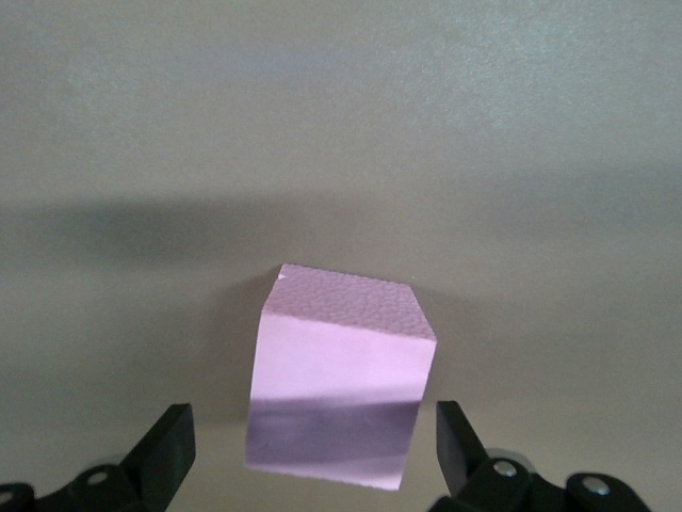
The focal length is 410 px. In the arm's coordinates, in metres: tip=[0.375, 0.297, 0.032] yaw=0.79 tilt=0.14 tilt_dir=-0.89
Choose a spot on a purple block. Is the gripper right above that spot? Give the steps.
Purple block: at (346, 346)
Spot straight below the gripper: (316, 407)
Error right in the picture ≈ 0.012 m
Error up in the picture ≈ 0.042 m
Picture right, in the arm's axes = (cos(yaw), sin(yaw)) = (cos(0.79), sin(0.79)) = (0.704, 0.710)
Picture up, in the arm's axes = (-sin(yaw), cos(yaw)) = (-0.710, 0.704)
Move = error right × picture right + error up × picture up = 0.012 × (0.704, 0.710) + 0.042 × (-0.710, 0.704) = (-0.021, 0.038) m
New position = tip + move = (0.375, 0.297) + (-0.021, 0.038) = (0.354, 0.335) m
Distance to move = √((-0.021)² + 0.038²) = 0.043 m
Lined up (within 0.02 m)? 0.043 ≥ 0.02, so no
